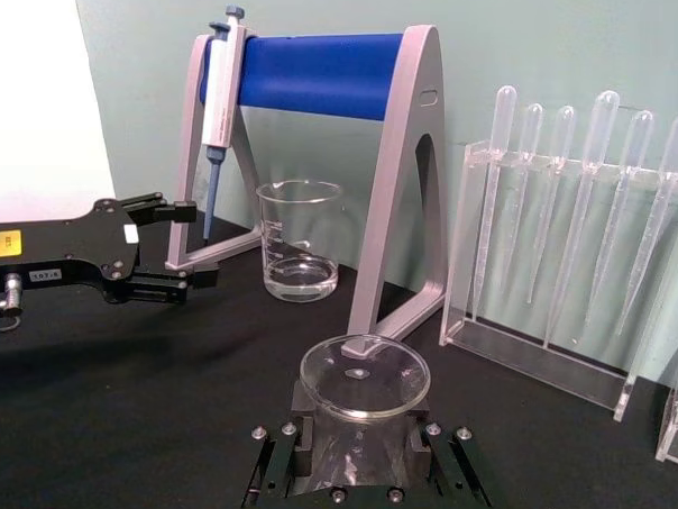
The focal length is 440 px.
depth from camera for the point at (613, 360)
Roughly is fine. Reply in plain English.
39 cm.
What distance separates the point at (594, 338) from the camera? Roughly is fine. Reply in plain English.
Approximately 40 cm.
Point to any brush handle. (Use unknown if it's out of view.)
unknown
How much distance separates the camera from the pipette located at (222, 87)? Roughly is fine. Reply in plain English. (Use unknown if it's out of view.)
I'd say 44 cm.
